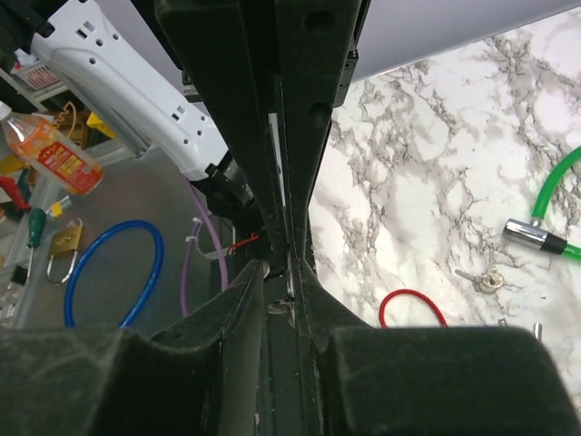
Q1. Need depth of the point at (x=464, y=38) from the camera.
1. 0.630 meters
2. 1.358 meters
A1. 1.

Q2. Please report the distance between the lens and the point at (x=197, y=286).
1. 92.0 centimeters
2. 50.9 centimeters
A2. 2.

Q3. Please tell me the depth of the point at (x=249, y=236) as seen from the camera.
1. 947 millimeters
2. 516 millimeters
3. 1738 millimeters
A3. 2.

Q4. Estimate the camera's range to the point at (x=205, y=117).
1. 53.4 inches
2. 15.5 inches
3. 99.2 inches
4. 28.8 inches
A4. 2.

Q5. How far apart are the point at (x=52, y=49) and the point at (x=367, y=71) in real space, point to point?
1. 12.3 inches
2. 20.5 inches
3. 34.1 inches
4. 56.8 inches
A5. 2.

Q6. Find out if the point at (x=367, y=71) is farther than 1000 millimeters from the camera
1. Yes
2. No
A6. 2.

